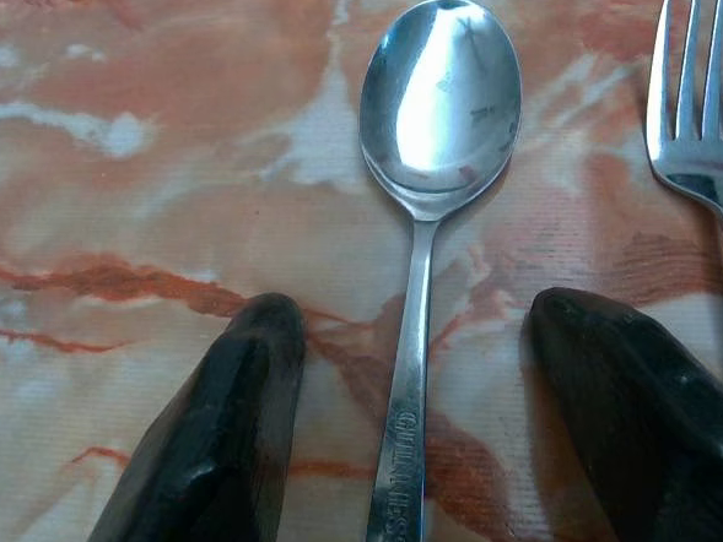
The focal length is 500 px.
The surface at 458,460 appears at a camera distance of 4 inches.
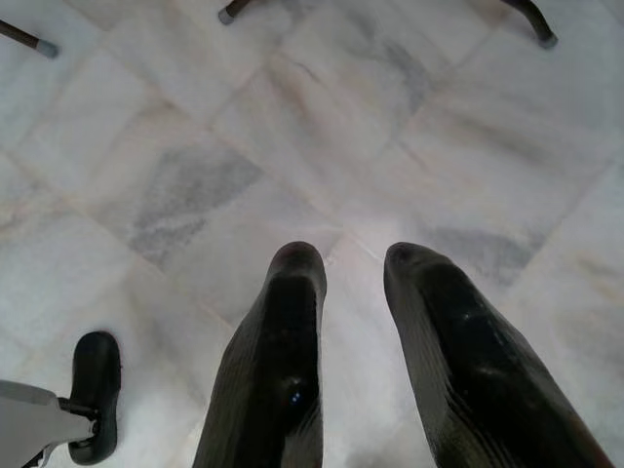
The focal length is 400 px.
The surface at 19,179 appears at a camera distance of 27 inches.
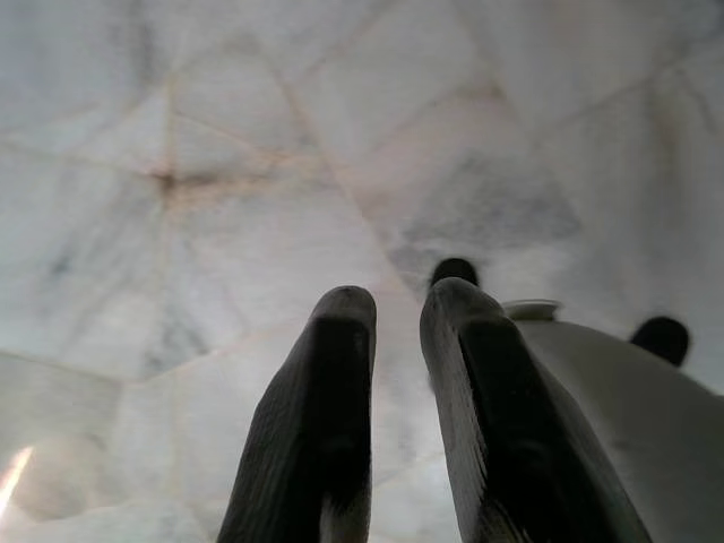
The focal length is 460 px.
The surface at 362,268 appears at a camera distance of 26 inches.
